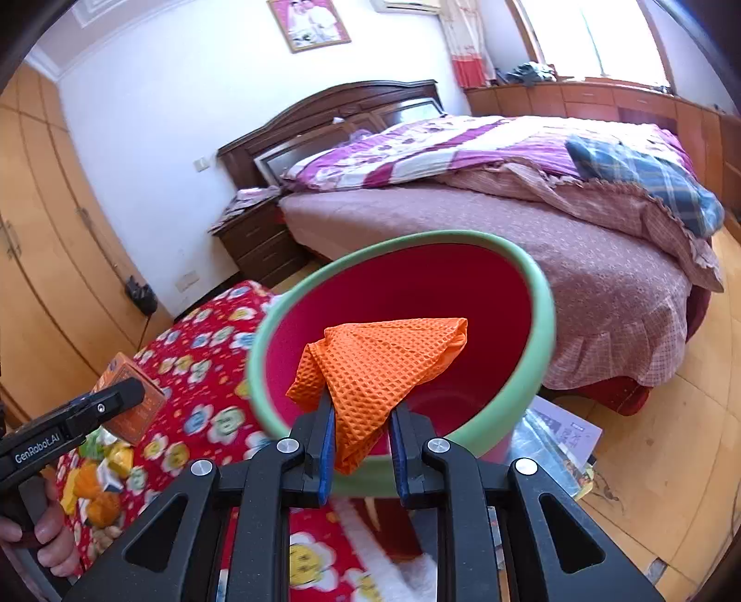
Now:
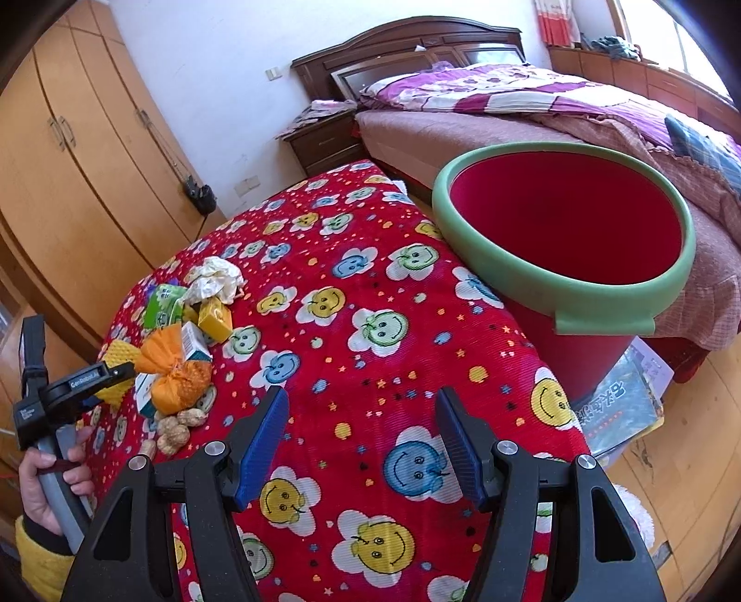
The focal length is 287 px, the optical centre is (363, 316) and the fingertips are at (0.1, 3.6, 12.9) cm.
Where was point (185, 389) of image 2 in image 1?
[104, 512]
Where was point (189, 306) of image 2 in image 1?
[105, 446]
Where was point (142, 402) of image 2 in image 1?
[84, 517]
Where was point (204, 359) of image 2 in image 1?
[115, 491]
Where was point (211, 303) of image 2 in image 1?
[114, 447]
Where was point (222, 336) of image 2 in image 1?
[124, 474]
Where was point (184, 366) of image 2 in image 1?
[102, 496]
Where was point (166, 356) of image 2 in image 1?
[90, 488]
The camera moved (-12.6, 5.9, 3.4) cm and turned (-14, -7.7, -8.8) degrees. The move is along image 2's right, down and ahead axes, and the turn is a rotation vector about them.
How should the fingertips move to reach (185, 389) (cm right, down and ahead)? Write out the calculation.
In image 1: (104, 512)
Lens distortion: too large to triangulate
Estimated depth: about 17.6 cm
Right of the camera: about -13.1 cm
Down from the camera: about 5.3 cm
From the fingertips = (right, down, depth) - fingertips = (-13.1, 5.3, 17.6) - (0.1, 3.6, 12.9) = (-13.2, 1.7, 4.7) cm
Between the fingers? no
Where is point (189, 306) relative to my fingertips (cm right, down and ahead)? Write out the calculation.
In image 1: (105, 446)
Lens distortion: too large to triangulate
Estimated depth: about 25.4 cm
Right of the camera: about -17.8 cm
Down from the camera: about -1.0 cm
From the fingertips = (right, down, depth) - fingertips = (-17.8, -1.0, 25.4) - (0.1, 3.6, 12.9) = (-17.9, -4.6, 12.5) cm
Between the fingers? no
